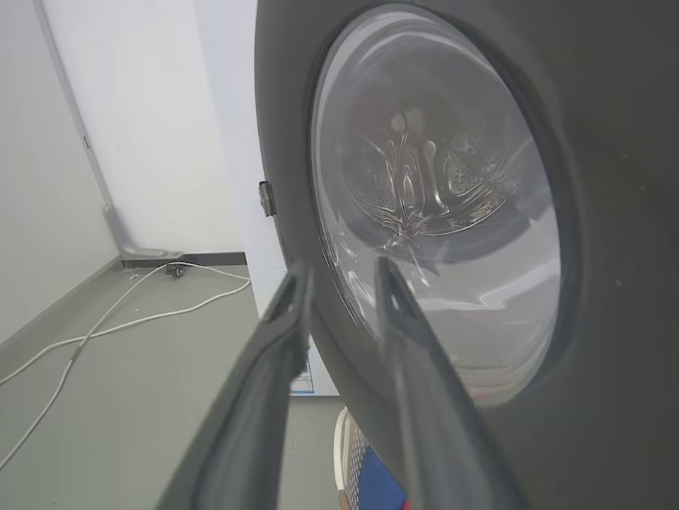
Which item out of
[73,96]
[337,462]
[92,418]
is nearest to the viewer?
[337,462]

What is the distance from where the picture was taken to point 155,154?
107.8 centimetres

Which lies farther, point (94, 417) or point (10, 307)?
point (10, 307)

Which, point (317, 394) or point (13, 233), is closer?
point (317, 394)

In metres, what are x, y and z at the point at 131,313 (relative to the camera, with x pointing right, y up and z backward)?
(-0.621, -0.174, -1.062)

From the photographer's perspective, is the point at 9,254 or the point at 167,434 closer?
the point at 167,434

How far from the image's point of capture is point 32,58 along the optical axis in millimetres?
890

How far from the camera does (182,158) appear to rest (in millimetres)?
1075

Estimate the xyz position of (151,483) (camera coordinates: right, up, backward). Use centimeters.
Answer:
(-32.2, -39.2, -60.4)

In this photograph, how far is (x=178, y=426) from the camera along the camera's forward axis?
0.703 metres

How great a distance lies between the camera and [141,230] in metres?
1.221

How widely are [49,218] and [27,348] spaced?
350 millimetres

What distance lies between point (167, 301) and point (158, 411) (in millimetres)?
439

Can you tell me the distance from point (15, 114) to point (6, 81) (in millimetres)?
79

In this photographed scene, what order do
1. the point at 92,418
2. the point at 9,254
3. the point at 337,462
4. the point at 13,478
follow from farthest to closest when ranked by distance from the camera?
the point at 9,254 > the point at 92,418 > the point at 13,478 > the point at 337,462

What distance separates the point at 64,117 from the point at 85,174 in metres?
0.170

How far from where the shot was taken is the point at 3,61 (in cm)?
81.6

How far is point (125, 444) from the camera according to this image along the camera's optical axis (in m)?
0.676

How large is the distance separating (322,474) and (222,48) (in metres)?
0.648

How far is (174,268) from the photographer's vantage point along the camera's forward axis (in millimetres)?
1227

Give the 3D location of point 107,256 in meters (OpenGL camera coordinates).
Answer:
(-0.776, -0.005, -1.185)

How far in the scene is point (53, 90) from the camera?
3.144ft

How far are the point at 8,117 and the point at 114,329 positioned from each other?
0.600 metres
